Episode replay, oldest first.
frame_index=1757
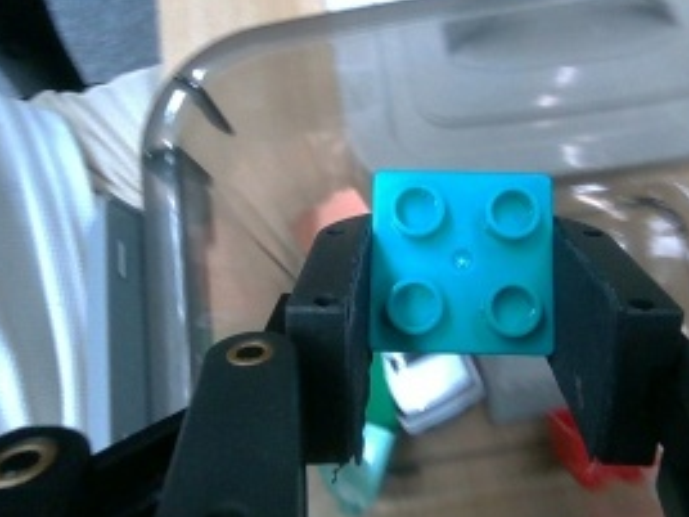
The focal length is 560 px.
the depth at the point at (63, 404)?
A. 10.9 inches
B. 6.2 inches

A. 10.9 inches

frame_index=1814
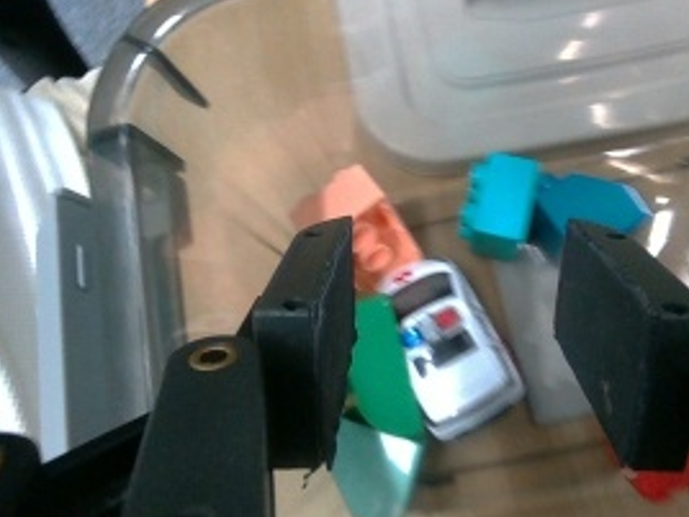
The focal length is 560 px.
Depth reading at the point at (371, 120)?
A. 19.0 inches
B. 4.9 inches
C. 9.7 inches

C. 9.7 inches

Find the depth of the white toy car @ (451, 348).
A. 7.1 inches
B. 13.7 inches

A. 7.1 inches

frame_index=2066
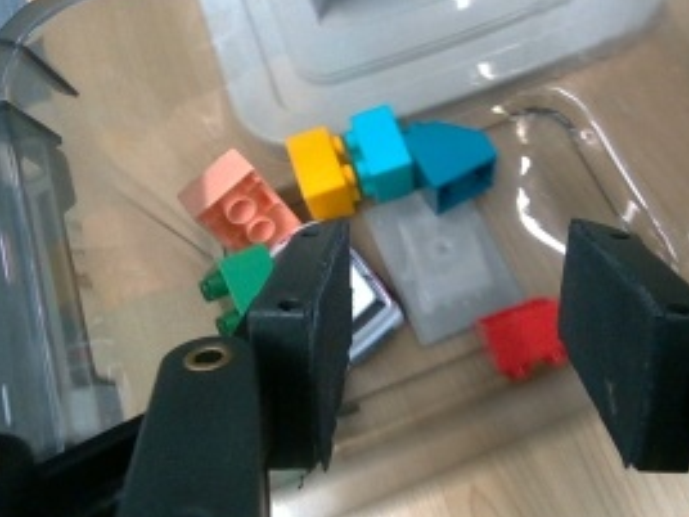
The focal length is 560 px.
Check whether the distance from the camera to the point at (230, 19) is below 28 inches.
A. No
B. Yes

B. Yes

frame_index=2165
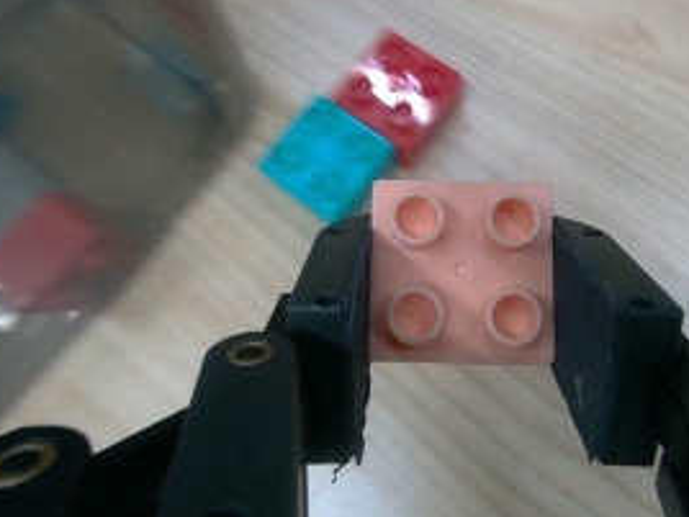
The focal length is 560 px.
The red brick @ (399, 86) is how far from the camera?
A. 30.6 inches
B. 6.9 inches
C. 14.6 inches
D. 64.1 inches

B. 6.9 inches

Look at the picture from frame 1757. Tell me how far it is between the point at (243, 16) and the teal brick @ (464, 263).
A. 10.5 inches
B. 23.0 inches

A. 10.5 inches

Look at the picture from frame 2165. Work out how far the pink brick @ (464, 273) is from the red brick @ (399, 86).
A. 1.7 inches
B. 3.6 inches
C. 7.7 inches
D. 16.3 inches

B. 3.6 inches

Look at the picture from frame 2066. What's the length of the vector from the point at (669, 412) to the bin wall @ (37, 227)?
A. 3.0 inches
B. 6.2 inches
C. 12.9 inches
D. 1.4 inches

B. 6.2 inches

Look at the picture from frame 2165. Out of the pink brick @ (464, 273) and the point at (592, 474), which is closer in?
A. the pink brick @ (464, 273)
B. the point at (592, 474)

A. the pink brick @ (464, 273)

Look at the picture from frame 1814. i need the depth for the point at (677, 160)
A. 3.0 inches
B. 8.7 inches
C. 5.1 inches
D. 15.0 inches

B. 8.7 inches

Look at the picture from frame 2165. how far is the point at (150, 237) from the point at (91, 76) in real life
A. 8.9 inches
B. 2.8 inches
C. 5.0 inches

B. 2.8 inches

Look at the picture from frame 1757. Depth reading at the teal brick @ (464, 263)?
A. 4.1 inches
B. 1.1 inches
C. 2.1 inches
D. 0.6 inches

A. 4.1 inches

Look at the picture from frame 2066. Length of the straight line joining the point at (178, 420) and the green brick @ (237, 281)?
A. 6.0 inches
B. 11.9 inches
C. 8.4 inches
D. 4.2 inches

A. 6.0 inches

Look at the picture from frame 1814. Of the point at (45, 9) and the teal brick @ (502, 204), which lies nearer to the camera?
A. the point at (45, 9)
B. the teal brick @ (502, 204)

B. the teal brick @ (502, 204)

